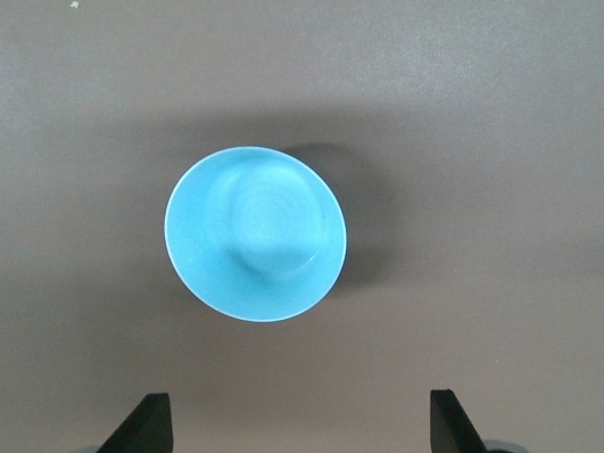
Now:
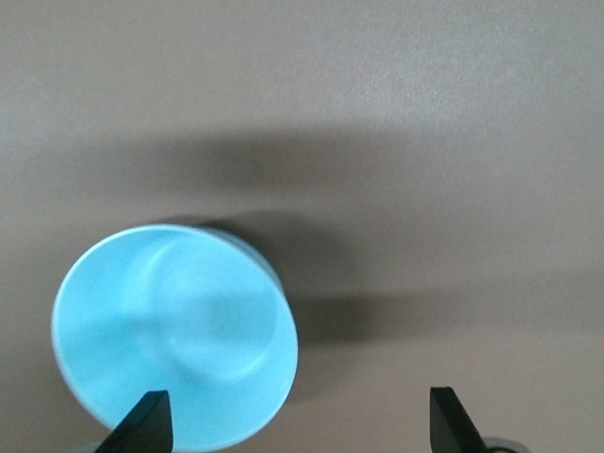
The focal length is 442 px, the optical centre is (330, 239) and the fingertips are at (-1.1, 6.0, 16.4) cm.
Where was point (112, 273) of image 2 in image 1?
[201, 192]
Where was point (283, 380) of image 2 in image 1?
[325, 282]
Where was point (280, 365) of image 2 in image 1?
[322, 270]
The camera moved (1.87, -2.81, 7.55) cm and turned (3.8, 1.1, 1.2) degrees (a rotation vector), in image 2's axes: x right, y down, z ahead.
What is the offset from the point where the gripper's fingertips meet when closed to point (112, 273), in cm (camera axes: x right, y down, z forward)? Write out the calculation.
Match in image 1: (201, 192)
Lens distortion: small
With the camera's turn undone = (201, 192) rotated by (-3.8, -1.1, -1.2) degrees = (192, 224)
Shift in x = 192 - 112 = 80 px
Pixels from centre = 192 - 330 = -138 px
Depth = (focal length × move right - pixels from centre × move ahead) / shift = (442 × 1.87 - (-138) × 7.55) / 80 = (826.54 - (-1041.9)) / 80 = 1868.44 / 80 = 23.4 cm
Right of the camera ≈ -11.7 cm
Down from the camera ≈ 1.8 cm
From the fingertips = (right, down, depth) - fingertips = (-11.7, 1.8, 23.4) - (-1.1, 6.0, 16.4) = (-10.6, -4.2, 7.0) cm
If I closed now, would that point be between the fingertips? no
